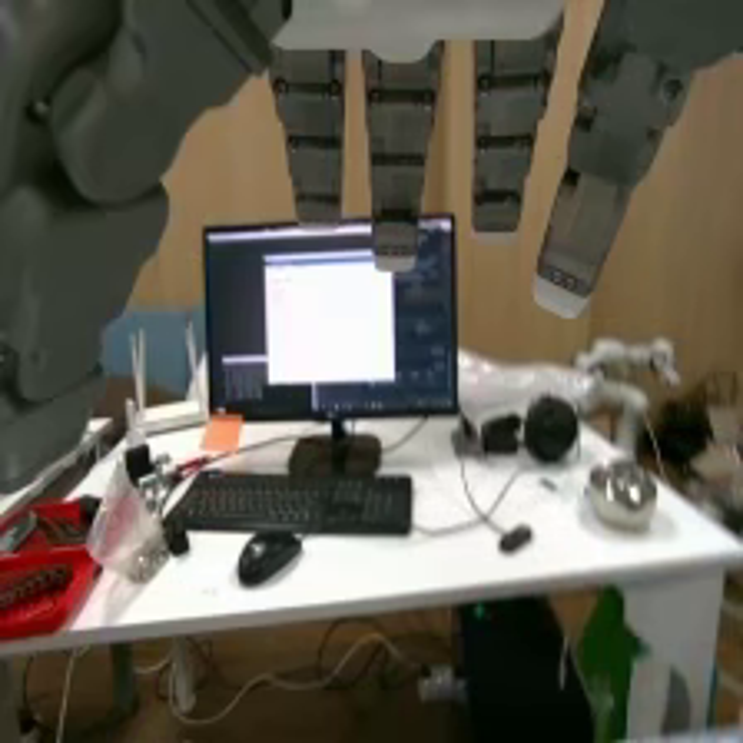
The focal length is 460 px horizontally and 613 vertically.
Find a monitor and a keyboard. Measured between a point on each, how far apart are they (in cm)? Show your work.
Monitor: at (303, 323), depth ≈ 97.5 cm
Keyboard: at (213, 502), depth ≈ 85.1 cm
Gap in the image plane ≈ 30.2 cm
Depth gap = 97.5 − 85.1 = 12.4 cm
Total distance = √(gap in the image plane² + depth gap²) = √(30.2² + 12.4²) = 32.6 cm
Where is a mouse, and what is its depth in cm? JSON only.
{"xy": [267, 552], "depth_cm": 69.2}
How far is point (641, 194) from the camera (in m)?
2.699
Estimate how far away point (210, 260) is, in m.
0.970
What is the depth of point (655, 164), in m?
2.684
